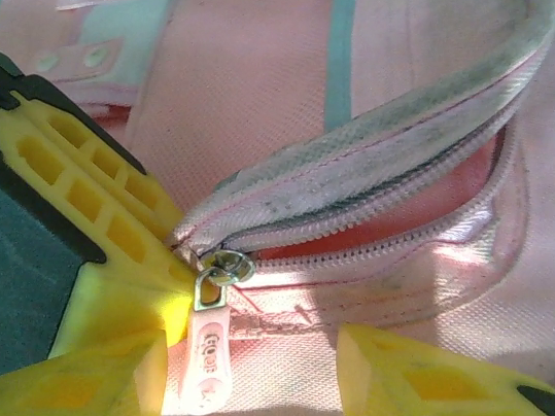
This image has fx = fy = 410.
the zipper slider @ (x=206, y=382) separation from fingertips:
12 mm.
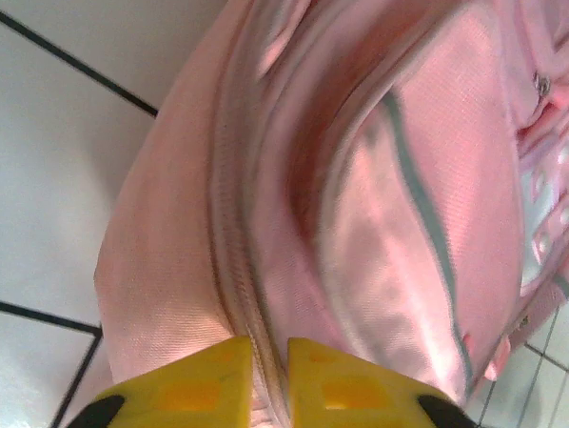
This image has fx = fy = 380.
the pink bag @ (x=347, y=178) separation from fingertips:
59 mm.
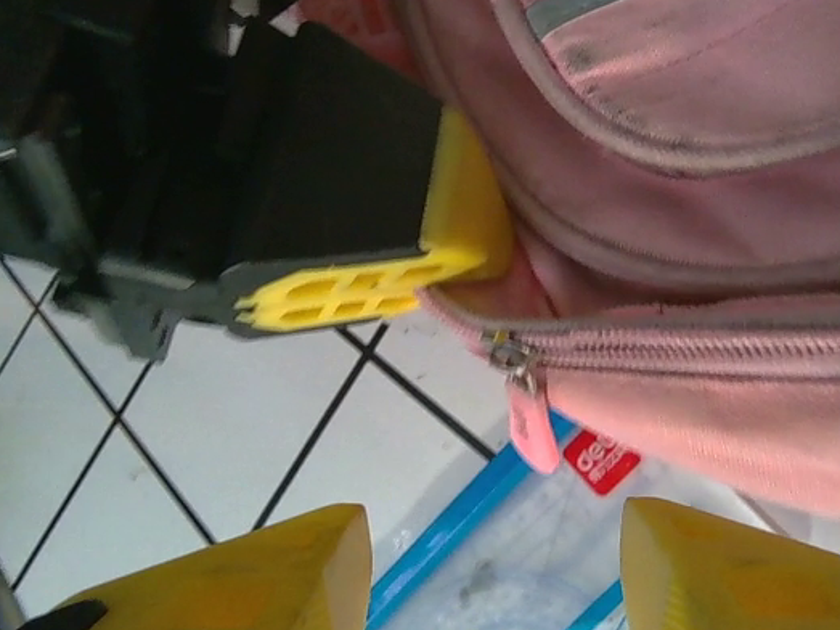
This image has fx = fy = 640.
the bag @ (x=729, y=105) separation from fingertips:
101 mm.
